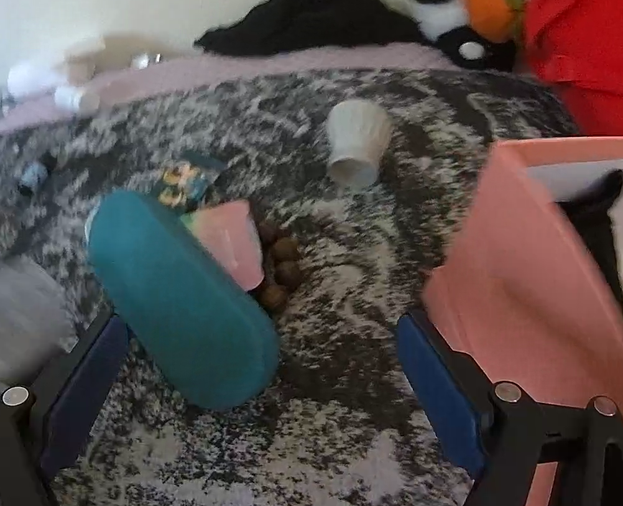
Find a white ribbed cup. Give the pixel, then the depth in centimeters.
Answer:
(356,142), 30.4 centimeters

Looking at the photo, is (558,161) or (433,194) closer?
(558,161)

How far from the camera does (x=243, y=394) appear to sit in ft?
0.633

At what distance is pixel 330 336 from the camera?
0.243 m

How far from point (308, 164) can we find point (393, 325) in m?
0.178

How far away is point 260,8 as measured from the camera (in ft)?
1.838

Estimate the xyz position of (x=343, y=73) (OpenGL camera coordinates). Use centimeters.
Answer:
(4.8, 24.0, -47.8)

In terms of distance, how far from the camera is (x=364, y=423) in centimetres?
20.6

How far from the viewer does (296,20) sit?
0.535 m

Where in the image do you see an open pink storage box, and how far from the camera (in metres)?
(518, 288), 0.149 metres

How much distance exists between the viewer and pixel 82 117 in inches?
17.89

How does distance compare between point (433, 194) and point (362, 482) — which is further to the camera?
point (433, 194)

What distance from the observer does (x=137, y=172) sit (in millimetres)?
360

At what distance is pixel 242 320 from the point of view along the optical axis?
0.192 m

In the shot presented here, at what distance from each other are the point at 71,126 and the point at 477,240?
52.1 centimetres

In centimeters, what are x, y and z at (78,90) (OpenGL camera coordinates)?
(-33.5, 23.3, -44.7)

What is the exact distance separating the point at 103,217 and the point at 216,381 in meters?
0.119

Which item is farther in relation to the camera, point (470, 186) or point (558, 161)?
point (470, 186)

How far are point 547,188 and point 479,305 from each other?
70 mm
